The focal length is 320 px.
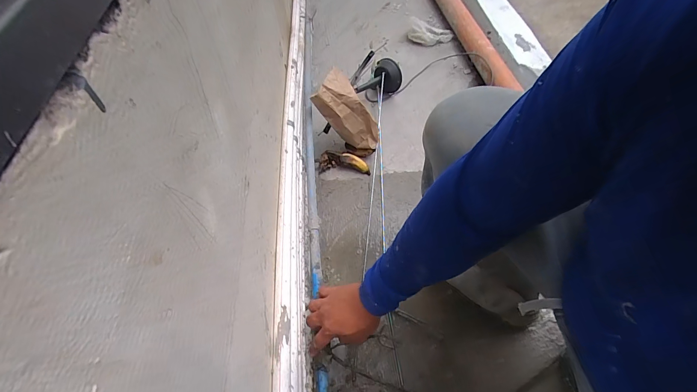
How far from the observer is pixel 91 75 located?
0.523 ft

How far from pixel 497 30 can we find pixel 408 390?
55.07 inches

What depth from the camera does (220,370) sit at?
1.008ft

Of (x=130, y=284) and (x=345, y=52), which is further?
(x=345, y=52)

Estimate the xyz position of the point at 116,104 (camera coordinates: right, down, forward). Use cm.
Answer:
(-12.6, -5.0, 17.6)

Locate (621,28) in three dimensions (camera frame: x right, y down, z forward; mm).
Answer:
(171, -105, 203)

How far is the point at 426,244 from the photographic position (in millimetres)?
425

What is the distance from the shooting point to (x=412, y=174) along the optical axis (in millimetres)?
968

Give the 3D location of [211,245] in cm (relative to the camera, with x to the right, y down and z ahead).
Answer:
(-12.7, 4.5, 30.1)

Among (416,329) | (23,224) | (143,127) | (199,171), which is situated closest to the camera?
(23,224)

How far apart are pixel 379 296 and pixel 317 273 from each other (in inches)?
8.14

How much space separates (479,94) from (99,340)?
0.491m

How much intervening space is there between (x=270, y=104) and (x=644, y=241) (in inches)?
22.63

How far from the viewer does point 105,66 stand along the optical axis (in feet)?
0.553

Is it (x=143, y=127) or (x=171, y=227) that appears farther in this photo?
(x=171, y=227)

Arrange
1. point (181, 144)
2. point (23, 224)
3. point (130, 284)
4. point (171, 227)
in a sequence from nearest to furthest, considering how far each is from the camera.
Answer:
point (23, 224), point (130, 284), point (171, 227), point (181, 144)

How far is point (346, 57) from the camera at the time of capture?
1317 mm

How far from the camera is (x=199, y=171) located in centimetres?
28.1

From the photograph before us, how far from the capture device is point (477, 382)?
659 millimetres

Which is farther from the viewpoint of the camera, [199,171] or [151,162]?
[199,171]

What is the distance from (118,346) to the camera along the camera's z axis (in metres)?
0.165

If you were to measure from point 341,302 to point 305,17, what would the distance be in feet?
3.172

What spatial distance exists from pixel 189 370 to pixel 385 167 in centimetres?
80.9
